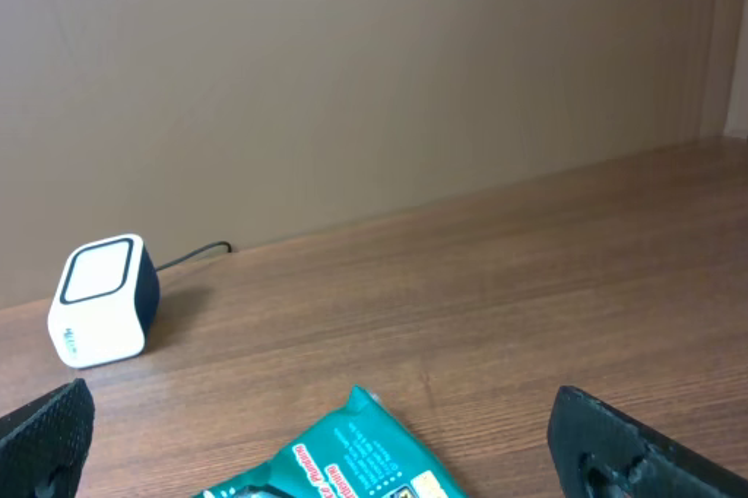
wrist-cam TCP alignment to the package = 20mm right and 156mm down
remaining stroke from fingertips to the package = 120mm
